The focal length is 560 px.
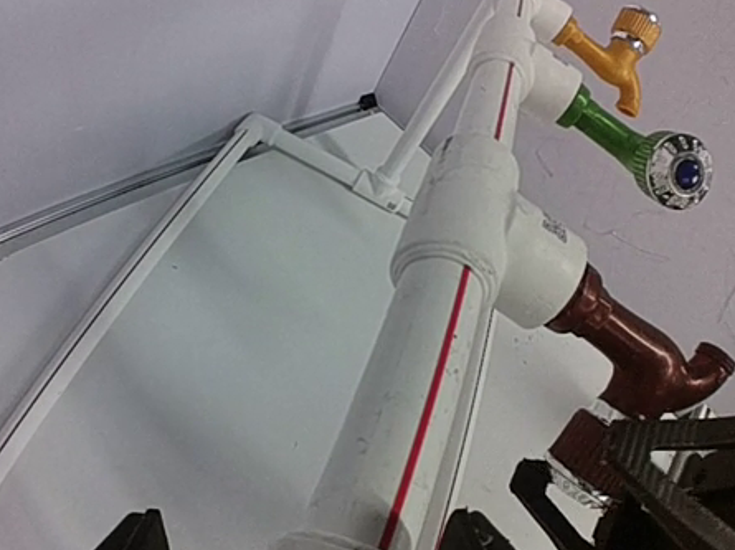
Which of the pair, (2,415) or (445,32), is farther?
(445,32)

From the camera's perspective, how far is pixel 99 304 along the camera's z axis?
1.630 ft

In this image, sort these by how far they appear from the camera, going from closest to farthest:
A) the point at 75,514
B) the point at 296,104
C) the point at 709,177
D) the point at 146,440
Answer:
the point at 709,177
the point at 75,514
the point at 146,440
the point at 296,104

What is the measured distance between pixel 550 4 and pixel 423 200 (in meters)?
0.271

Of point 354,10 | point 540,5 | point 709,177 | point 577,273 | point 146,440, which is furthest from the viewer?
point 354,10

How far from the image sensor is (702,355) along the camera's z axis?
0.213 m

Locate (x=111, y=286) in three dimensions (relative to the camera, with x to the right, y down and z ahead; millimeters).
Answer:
(-251, 13, 512)

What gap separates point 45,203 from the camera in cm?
55.9

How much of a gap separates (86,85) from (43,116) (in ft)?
0.176

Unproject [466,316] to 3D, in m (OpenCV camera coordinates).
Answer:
(0.027, 0.011, 0.154)

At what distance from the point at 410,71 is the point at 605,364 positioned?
55.0 centimetres

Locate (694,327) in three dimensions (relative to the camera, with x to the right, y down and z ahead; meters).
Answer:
(0.474, 0.079, 0.722)

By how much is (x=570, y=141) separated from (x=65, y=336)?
2.246ft

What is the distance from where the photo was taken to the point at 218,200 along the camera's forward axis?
2.139 ft

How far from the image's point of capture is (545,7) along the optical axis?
1.188ft

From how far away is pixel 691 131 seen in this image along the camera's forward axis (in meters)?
0.626

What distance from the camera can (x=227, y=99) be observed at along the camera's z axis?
2.221 ft

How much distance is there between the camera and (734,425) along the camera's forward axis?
0.548 feet

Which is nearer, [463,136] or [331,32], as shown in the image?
[463,136]

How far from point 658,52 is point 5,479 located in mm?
843

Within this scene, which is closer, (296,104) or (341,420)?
(341,420)

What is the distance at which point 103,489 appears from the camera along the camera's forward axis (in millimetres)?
419

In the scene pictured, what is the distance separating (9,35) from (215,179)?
0.312m
